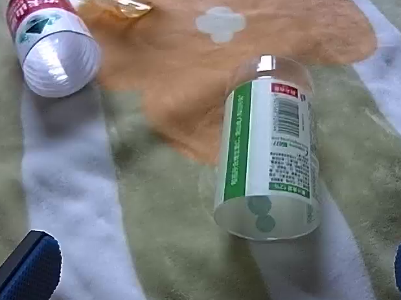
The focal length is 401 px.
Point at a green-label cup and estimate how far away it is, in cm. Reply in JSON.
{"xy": [269, 151], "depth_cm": 21.3}
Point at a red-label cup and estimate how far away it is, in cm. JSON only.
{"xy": [47, 42], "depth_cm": 25.8}
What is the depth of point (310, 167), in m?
0.218
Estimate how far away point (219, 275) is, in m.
0.227
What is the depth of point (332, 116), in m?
0.296
